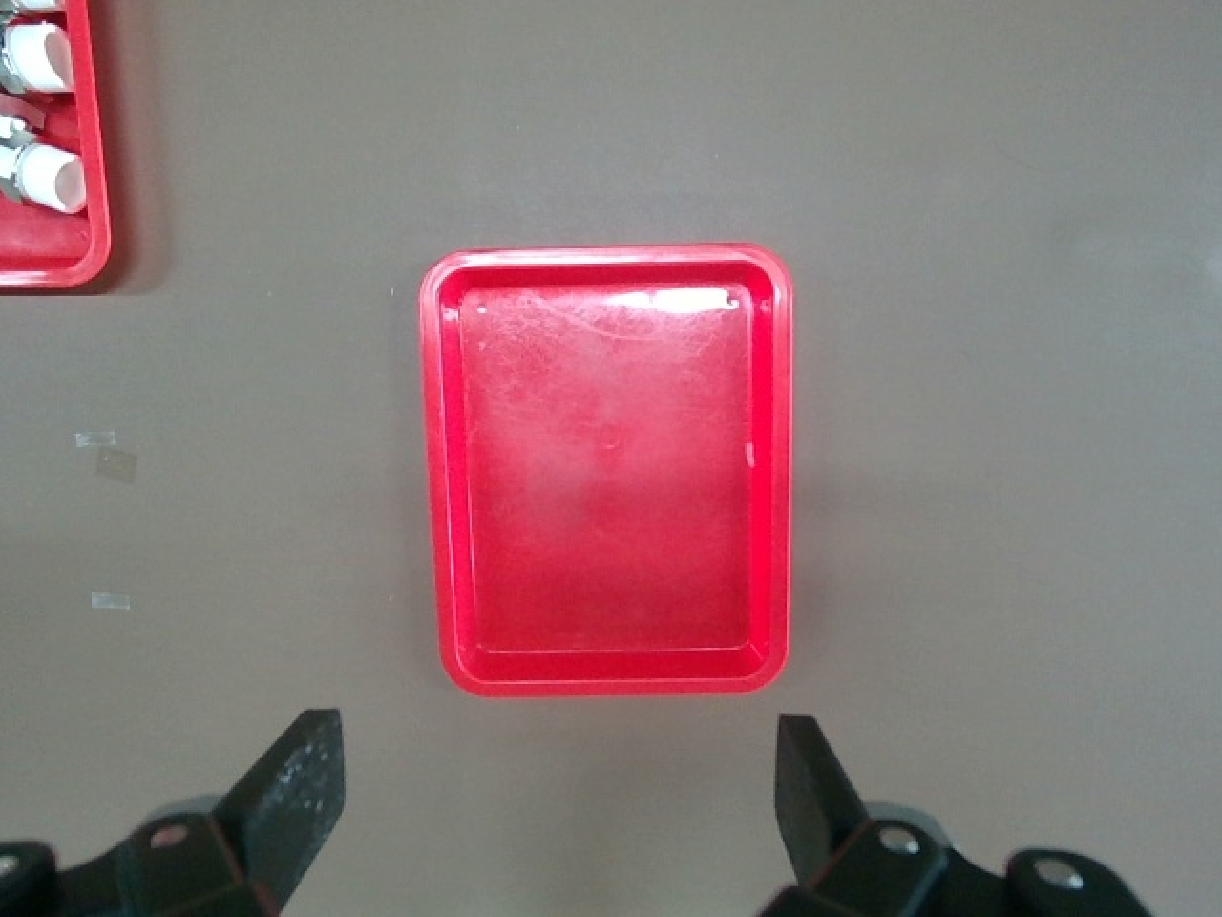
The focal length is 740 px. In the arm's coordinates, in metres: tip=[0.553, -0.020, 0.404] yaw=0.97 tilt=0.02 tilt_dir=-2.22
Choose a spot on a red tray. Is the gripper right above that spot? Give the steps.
Red tray: at (608, 386)
Spot straight below the gripper: (609, 477)
Gap right in the image ≈ -0.001 m
Gap up in the image ≈ 0.070 m
Image right, in the arm's axes = (cos(yaw), sin(yaw)) = (cos(0.97), sin(0.97)) = (0.565, 0.825)
Image up, in the arm's axes = (-sin(yaw), cos(yaw)) = (-0.825, 0.565)
Move = gap right · image right + gap up · image up = -0.001 · (0.565, 0.825) + 0.070 · (-0.825, 0.565) = (-0.058, 0.039) m
Goal = tip + move = (0.553, -0.020) + (-0.058, 0.039) = (0.495, 0.019) m
Length of the move = √((-0.058)² + 0.039²) = 0.070 m
Lined up (within 0.02 m)? 0.070 ≥ 0.02, so no
